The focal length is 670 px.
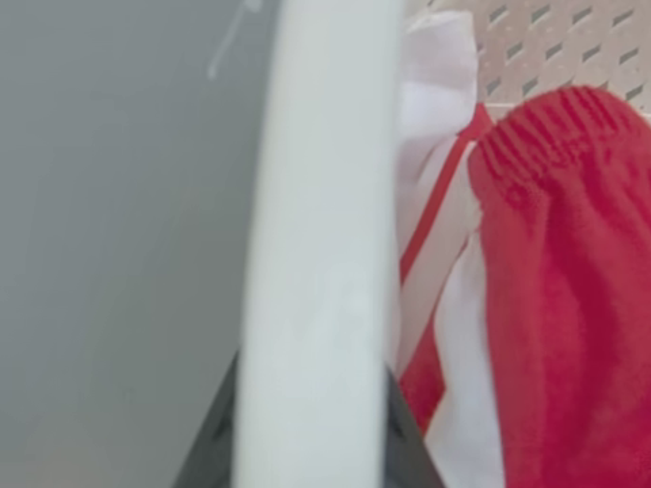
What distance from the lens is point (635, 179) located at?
15.1cm

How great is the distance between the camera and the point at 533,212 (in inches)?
5.74

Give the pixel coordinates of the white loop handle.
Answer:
[313, 180]

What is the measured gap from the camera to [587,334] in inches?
5.60

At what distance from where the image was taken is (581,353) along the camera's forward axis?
14.1cm
